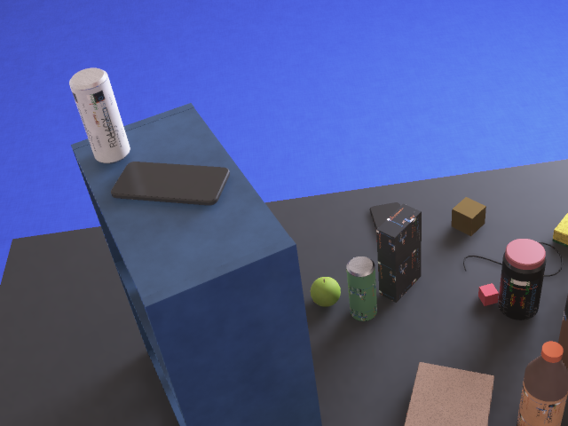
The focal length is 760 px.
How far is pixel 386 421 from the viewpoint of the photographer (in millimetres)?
1318

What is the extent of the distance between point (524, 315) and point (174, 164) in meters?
0.746

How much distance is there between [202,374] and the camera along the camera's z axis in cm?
100.8

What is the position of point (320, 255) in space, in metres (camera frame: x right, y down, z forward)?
(0.079, 0.091, 1.638)

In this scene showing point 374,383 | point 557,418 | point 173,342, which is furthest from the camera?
point 374,383

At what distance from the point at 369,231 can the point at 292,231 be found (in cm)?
17.2

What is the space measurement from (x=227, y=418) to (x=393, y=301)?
0.536 metres

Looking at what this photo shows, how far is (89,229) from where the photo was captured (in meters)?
1.789

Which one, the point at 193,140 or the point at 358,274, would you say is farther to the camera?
the point at 358,274

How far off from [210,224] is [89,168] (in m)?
0.239

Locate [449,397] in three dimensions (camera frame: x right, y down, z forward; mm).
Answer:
(279, 311, 1287)

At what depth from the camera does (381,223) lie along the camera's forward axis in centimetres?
168.0

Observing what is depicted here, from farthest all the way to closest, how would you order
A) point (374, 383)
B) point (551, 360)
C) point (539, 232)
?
point (539, 232), point (374, 383), point (551, 360)

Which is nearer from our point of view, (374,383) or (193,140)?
(193,140)

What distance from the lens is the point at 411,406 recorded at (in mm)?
1282

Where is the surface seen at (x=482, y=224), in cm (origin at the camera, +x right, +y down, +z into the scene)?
(42.8, 2.4, 164.4)

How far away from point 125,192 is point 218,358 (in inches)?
10.26

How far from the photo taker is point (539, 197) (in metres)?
1.696

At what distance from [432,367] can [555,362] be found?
0.252 meters

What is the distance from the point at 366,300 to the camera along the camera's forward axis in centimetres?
144.4

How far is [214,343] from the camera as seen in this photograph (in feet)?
3.223

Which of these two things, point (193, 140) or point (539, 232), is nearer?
point (193, 140)

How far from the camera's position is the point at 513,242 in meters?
1.390
